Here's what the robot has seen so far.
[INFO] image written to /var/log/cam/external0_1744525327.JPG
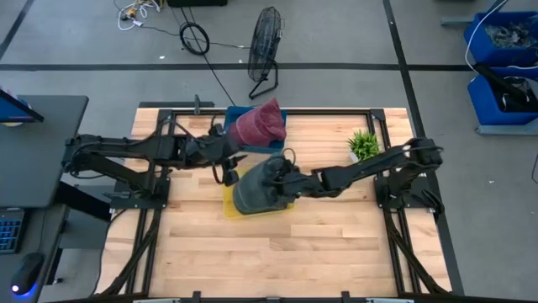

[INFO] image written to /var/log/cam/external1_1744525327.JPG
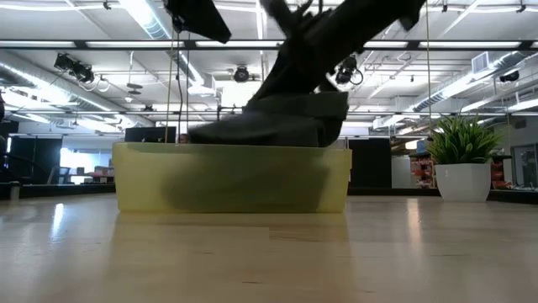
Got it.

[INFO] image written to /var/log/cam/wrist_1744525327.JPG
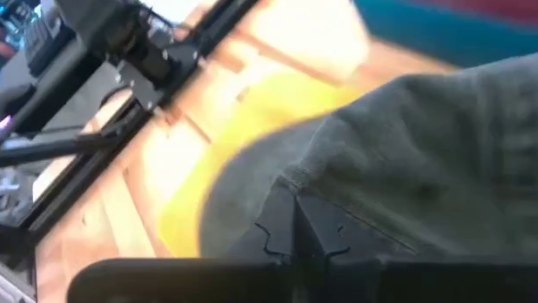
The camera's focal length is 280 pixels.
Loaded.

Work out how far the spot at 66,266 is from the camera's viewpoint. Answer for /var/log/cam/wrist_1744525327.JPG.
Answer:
39.7 centimetres.
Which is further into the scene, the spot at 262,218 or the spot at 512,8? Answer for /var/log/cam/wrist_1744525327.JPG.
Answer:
The spot at 512,8.
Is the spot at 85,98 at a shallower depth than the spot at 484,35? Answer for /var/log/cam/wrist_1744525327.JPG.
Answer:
No.
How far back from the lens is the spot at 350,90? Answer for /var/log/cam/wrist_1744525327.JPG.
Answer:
30.0 centimetres.
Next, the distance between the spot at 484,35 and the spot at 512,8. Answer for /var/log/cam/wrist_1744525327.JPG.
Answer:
3.2 centimetres.
